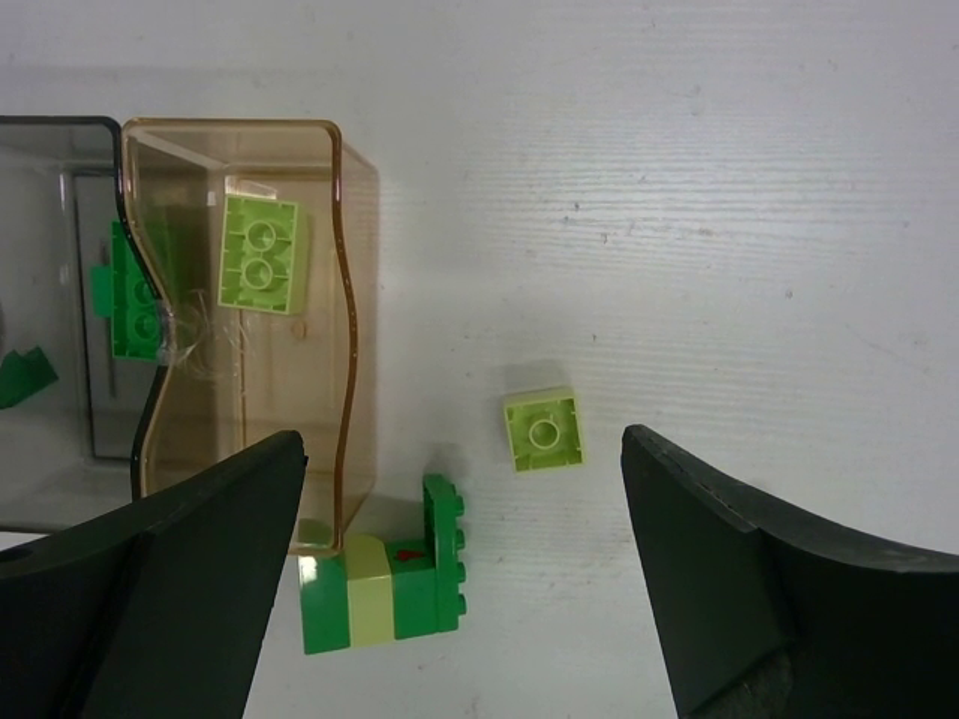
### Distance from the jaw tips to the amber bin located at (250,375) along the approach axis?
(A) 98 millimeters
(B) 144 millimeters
A

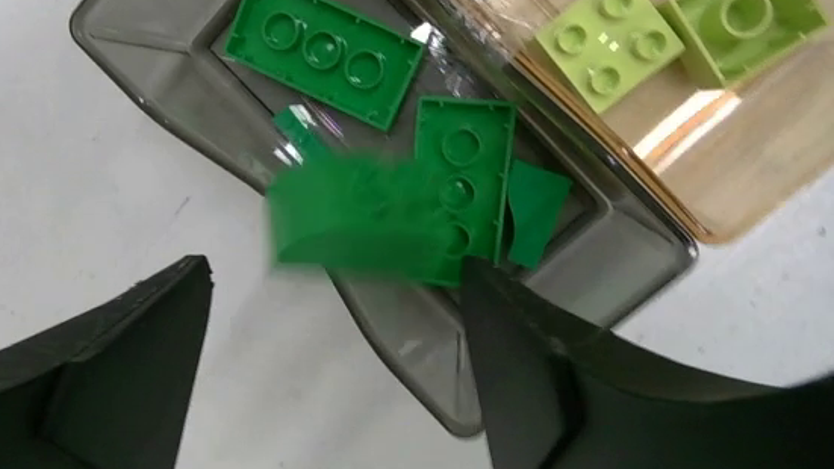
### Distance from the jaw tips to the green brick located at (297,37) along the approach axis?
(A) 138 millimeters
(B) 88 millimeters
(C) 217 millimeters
B

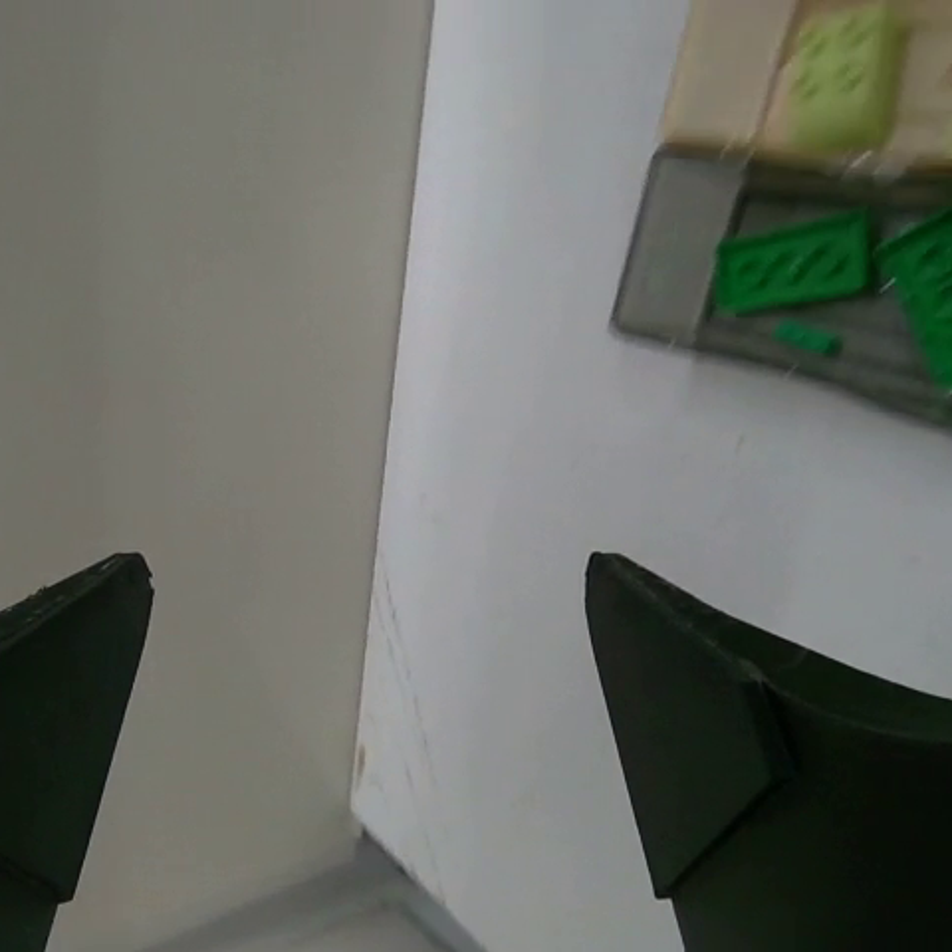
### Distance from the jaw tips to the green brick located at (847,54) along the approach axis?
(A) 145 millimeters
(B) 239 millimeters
B

